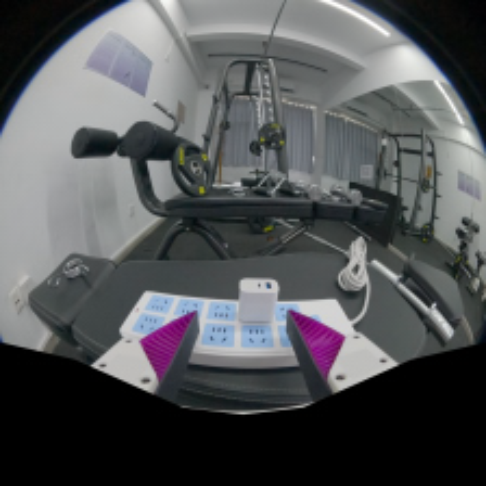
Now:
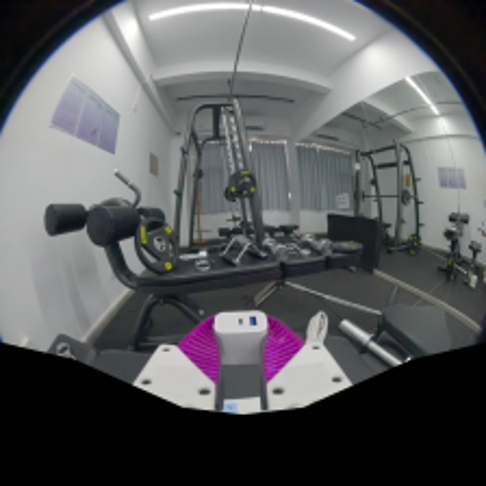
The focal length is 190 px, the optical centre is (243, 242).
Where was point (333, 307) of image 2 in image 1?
hidden
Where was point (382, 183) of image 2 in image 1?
[405, 166]
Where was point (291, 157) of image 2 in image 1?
[319, 123]
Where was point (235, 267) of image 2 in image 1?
[270, 197]
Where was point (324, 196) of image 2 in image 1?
[347, 166]
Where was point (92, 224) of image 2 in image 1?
[131, 137]
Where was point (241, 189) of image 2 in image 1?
[270, 141]
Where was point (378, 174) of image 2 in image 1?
[402, 157]
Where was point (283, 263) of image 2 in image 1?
[315, 202]
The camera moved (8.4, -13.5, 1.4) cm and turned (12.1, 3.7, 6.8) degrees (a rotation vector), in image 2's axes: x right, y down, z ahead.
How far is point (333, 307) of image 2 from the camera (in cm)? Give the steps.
In image 1: hidden, so can't triangulate
Depth by eye ≈ 146.6 cm
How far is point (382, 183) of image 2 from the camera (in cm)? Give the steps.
In image 1: (405, 166)
Lens distortion: too large to triangulate
Depth by eye ≈ 378.2 cm
